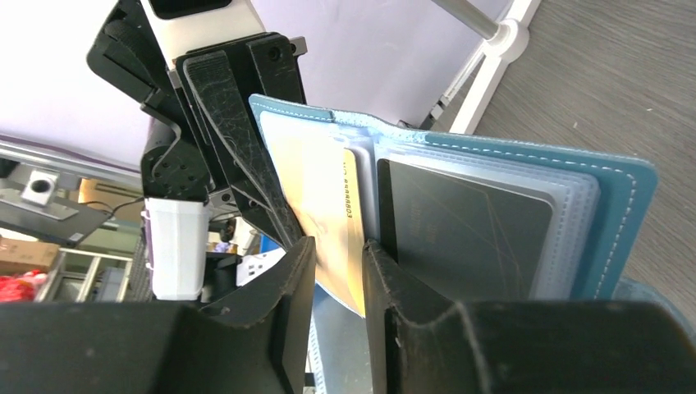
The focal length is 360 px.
> To get my fingers lined up with the card holder located at 622,176, which way and how far do I move sideways?
Best guess: 6.3 cm to the right.
> How far into the scene is the card holder located at 622,176, counting from the camera?
Depth: 7.6 cm.
